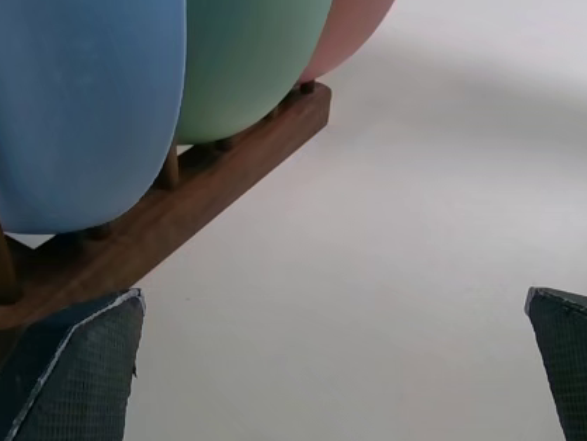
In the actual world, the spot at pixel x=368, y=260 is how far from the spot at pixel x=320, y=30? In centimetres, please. Straight line: 9 cm.
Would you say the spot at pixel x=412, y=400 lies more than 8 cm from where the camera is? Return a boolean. True
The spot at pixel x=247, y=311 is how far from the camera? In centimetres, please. 19 cm.
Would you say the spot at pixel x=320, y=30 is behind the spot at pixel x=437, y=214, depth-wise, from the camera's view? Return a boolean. False
